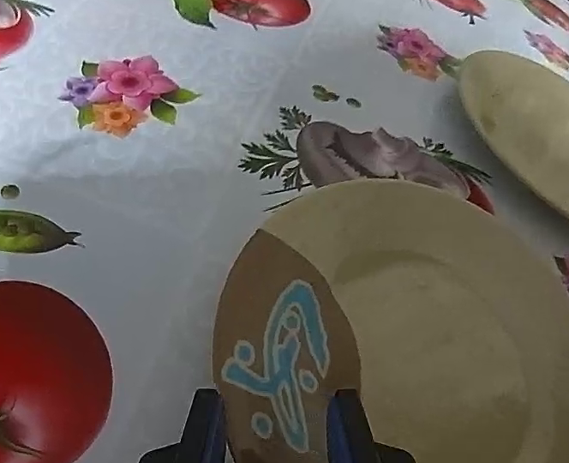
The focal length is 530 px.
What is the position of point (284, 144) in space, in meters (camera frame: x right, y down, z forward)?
(0.000, -0.038, 0.228)

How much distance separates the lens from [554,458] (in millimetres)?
155

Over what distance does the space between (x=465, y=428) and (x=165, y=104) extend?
0.582 feet

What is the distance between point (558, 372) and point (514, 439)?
3.4 centimetres

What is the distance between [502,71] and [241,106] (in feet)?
0.58

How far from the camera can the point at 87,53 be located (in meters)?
0.23

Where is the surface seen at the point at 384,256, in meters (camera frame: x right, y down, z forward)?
(0.035, 0.009, 0.182)

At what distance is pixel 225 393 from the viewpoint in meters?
0.13

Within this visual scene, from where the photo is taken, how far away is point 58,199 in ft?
0.60

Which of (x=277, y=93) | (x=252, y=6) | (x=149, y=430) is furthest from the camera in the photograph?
(x=252, y=6)

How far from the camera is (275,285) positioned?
159mm

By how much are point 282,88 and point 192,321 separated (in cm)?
13.1

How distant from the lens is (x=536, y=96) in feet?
1.01

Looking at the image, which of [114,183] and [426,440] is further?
[114,183]

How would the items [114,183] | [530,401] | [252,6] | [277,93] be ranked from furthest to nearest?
[252,6] → [277,93] → [114,183] → [530,401]

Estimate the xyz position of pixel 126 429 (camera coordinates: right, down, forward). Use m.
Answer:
(-0.047, 0.058, 0.143)

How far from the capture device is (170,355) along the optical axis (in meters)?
0.16

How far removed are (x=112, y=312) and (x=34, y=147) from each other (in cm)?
8.1

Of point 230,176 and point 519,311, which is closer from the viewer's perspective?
point 519,311

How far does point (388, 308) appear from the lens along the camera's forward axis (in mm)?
175

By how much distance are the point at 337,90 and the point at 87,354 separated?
0.18 m

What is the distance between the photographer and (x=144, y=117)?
0.22m

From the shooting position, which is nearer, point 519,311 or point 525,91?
point 519,311
